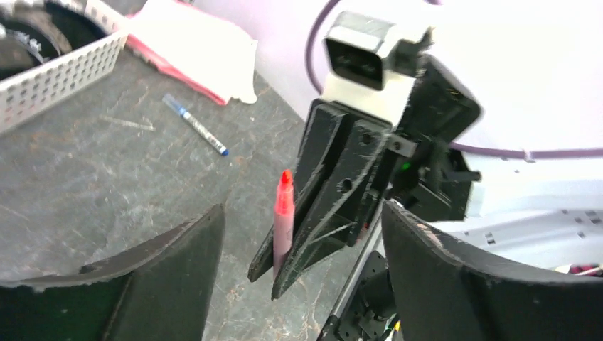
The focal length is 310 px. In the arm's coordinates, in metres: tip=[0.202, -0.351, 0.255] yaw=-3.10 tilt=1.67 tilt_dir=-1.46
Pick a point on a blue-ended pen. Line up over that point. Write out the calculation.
Blue-ended pen: pixel (168, 99)
Spot straight below the gripper: below the image
Error right in the image ~ -0.101 m
Error up in the image ~ 0.346 m
Image right, in the arm's axes = (cos(yaw), sin(yaw)) = (cos(-3.10), sin(-3.10)) = (-0.999, -0.042)
Image up, in the arm's axes = (-sin(yaw), cos(yaw)) = (0.042, -0.999)
Move = error right * image right + error up * image up = -0.101 * (-0.999, -0.042) + 0.346 * (0.042, -0.999) = (0.115, -0.341) m
Target = tip + move = (0.202, -0.351) + (0.115, -0.341) = (0.317, -0.692) m
Distance to move = sqrt(0.115**2 + (-0.341)**2) = 0.360 m
Lined up before moving (within 0.02 m)? 0.360 >= 0.02, so no
